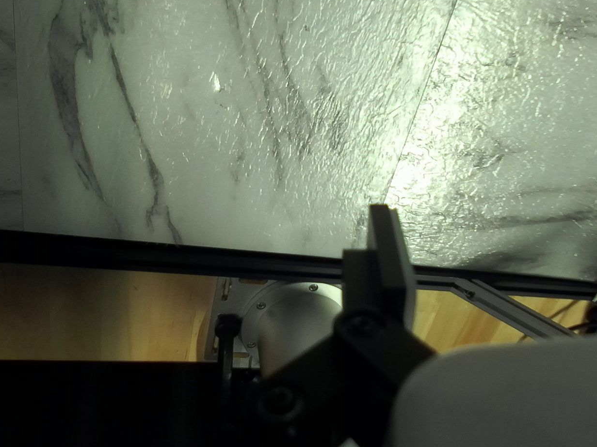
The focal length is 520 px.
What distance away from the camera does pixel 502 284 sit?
57.4 centimetres

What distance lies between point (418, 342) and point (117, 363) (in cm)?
54.1

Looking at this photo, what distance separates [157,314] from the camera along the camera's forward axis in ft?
1.77

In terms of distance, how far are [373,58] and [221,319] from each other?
301 mm

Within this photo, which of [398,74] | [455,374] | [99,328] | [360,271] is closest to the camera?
[455,374]

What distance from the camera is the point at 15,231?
0.46 m

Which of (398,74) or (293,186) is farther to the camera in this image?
(293,186)

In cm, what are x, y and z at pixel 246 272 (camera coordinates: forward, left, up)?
(51.1, 4.9, -4.7)

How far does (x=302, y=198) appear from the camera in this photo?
19.00 inches

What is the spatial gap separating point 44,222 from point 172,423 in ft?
0.83

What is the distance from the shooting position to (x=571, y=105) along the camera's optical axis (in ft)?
1.54

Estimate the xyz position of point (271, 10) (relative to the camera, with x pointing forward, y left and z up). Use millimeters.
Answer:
(388, 19, 155)

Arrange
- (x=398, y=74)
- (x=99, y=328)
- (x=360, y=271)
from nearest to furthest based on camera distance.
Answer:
(x=360, y=271) < (x=398, y=74) < (x=99, y=328)

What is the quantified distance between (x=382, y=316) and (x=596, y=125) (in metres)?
0.47

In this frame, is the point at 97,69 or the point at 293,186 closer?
the point at 97,69

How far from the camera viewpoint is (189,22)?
385mm

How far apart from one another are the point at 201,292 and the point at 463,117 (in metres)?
0.30

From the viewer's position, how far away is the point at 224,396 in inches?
22.43

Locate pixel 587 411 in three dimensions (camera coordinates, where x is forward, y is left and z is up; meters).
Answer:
(0.068, -0.038, -0.025)

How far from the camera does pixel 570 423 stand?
67 millimetres

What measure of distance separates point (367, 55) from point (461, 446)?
387 millimetres

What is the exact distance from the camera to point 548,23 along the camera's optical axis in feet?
1.39

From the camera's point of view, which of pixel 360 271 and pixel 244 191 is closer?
pixel 360 271
